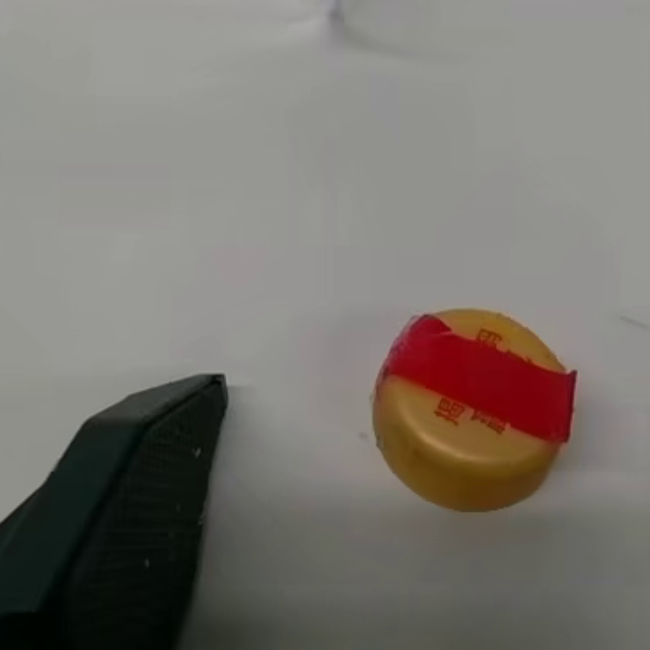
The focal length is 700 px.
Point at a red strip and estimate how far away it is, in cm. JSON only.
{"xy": [500, 384], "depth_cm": 9.4}
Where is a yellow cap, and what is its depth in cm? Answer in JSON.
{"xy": [461, 458], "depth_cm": 8.9}
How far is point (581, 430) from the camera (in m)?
0.109
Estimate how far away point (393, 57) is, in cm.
16.1
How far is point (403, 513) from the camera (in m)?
0.099
